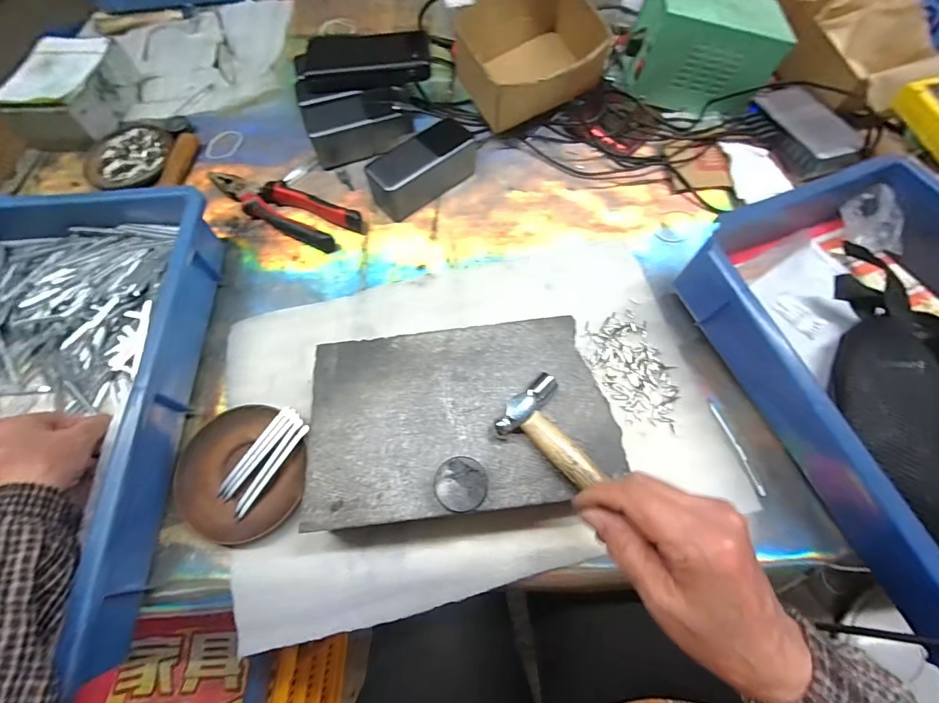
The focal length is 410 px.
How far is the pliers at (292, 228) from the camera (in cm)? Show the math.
Opposite edges: (210, 172), (363, 233)
Physical size across the line of sight ≈ 19.8 cm
Size in the image = √((363 − 210)² + (233 − 172)²) = 165 px
Depth = focal length × physical size / size in the image = 410 × 19.8 / 165 = 49.2 cm
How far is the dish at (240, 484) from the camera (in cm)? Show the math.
Opposite edges: (239, 406), (239, 546)
Physical size across the line of sight ≈ 12.7 cm
Size in the image = 546 − 406 = 140 px
Depth = focal length × physical size / size in the image = 410 × 12.7 / 140 = 37.2 cm
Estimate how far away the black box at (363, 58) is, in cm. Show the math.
Opposite edges: (295, 66), (430, 55)
Physical size across the line of sight ≈ 17.2 cm
Size in the image = √((430 − 295)² + (66 − 55)²) = 135 px
Depth = focal length × physical size / size in the image = 410 × 17.2 / 135 = 52.2 cm
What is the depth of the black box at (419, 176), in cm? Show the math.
Opposite edges: (374, 200), (474, 140)
Physical size across the line of sight ≈ 13.9 cm
Size in the image = √((474 − 374)² + (200 − 140)²) = 117 px
Depth = focal length × physical size / size in the image = 410 × 13.9 / 117 = 48.7 cm
